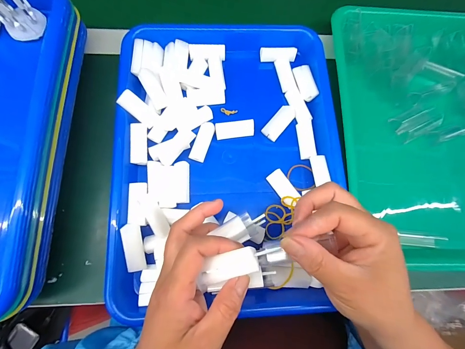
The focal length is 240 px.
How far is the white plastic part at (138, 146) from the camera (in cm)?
27.6
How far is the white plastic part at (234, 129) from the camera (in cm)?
29.3
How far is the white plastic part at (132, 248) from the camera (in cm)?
24.4
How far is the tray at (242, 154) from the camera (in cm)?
28.1
